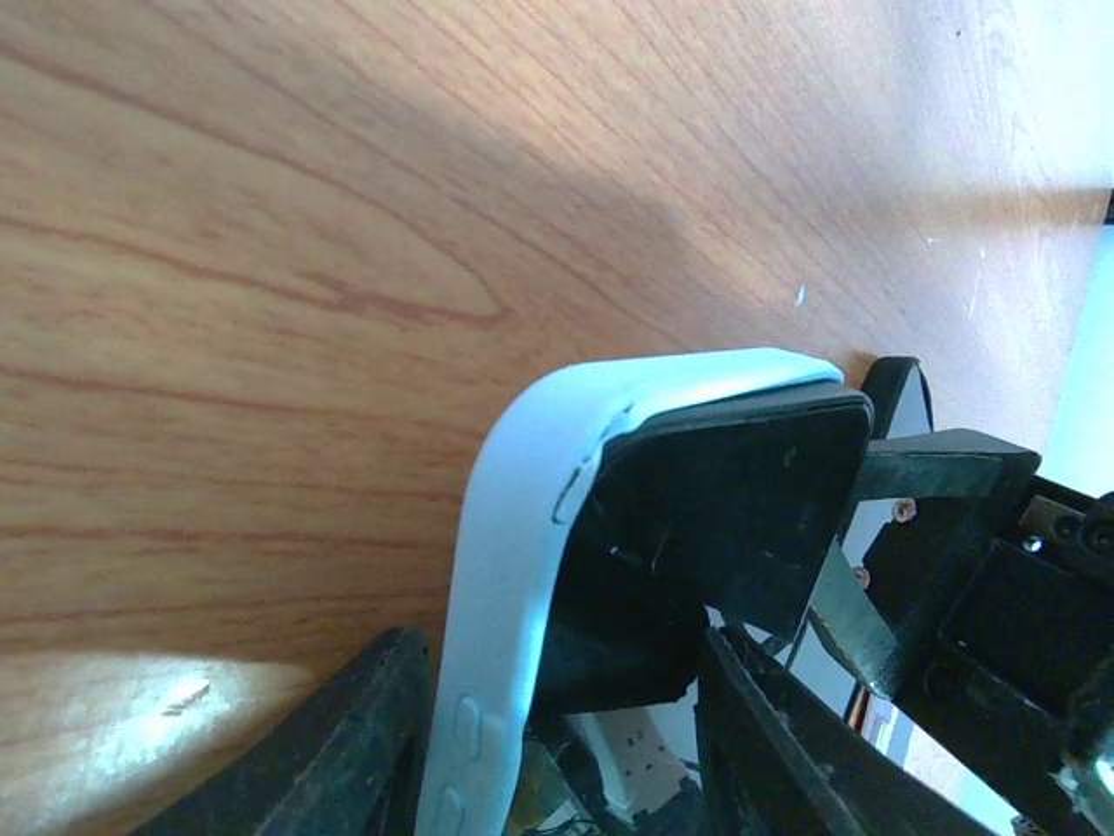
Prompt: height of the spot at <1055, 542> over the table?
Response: 6.1 centimetres

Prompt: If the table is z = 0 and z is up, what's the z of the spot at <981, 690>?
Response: 5.5 centimetres

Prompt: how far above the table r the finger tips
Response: 1.7 centimetres

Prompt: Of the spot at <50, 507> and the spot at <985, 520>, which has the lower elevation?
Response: the spot at <50, 507>

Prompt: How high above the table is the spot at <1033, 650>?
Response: 6.2 centimetres

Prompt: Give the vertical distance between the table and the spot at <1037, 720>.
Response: 6.6 centimetres

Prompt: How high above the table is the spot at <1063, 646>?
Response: 6.7 centimetres

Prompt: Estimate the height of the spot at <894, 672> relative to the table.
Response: 3.8 centimetres

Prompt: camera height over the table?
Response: 7.2 centimetres

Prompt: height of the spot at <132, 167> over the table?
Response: 0.0 centimetres

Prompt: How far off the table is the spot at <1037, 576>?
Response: 6.0 centimetres

